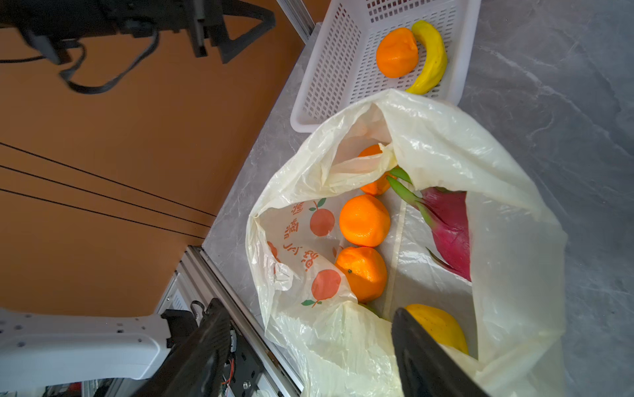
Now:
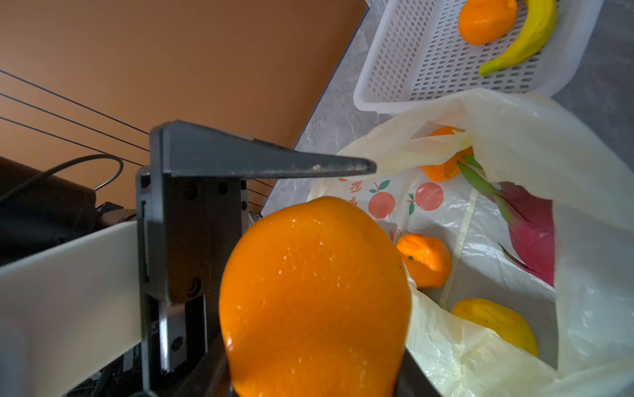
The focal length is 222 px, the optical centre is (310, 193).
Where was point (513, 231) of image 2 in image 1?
[435, 234]
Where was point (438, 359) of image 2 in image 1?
[378, 375]
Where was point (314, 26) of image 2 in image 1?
[254, 57]
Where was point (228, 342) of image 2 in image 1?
moved
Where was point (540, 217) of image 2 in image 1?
[453, 219]
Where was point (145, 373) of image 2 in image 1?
moved
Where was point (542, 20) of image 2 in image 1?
[437, 59]
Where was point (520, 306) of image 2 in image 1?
[450, 306]
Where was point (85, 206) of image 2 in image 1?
moved
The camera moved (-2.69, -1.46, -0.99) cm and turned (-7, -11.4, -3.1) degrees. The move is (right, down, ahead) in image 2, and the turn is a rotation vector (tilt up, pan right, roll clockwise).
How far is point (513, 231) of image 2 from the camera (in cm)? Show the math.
Match in image 1: (435, 234)
Lens distortion: small
Without the rotation = (435, 234) rotated by (7, 11.4, 3.1) degrees = (496, 219)
Shift in x = 496 - 513 = -17 px
Pixels from centre = 496 - 310 = 186 px
Depth = (focal length · move right - pixels from centre · move ahead) / shift = (222 · (-2.69) - 186 · (-0.99)) / (-17) = (-597.18 - (-184.14)) / (-17) = -413.04 / (-17) = 24.3 cm
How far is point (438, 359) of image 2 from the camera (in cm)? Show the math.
Match in image 1: (378, 375)
Lens distortion: small, but non-square pixels can throw off triangulation
Depth ≈ 20.3 cm
